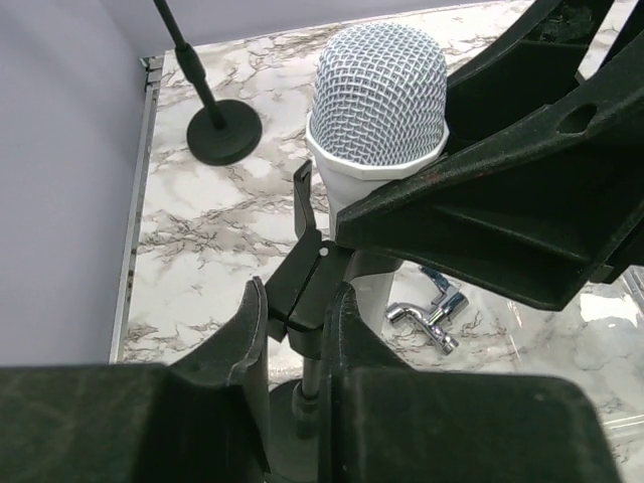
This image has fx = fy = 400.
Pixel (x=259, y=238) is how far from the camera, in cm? 50.4 cm
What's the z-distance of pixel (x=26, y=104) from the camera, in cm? 41.9 cm
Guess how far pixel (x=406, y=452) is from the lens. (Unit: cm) 3.0 cm
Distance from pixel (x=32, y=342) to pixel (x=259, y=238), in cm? 26.0 cm
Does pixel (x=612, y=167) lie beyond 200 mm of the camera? Nope
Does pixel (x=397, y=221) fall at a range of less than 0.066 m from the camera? Nope
